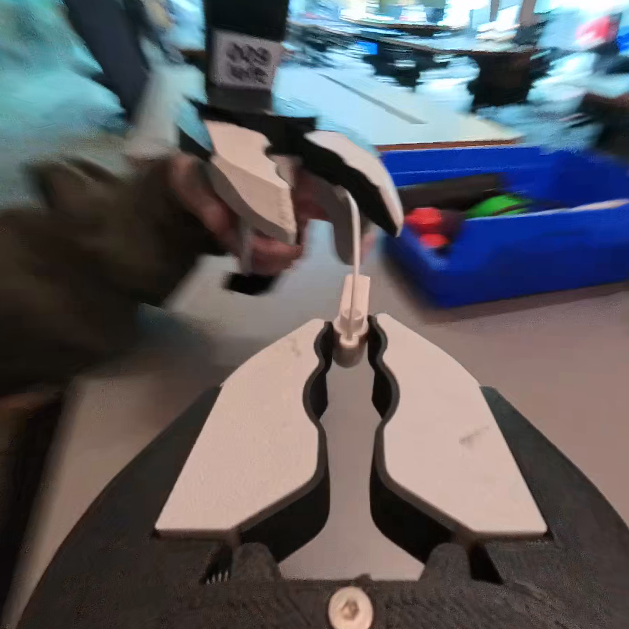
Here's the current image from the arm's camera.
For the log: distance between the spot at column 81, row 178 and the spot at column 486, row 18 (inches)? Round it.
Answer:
117 inches.
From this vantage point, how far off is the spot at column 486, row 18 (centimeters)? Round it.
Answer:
240 centimeters.
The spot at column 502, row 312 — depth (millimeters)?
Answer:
389 millimeters.
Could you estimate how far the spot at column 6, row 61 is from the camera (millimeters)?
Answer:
4606 millimeters.
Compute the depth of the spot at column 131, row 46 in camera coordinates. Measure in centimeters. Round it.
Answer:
130 centimeters.
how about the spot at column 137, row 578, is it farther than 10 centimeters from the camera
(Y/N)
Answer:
N.
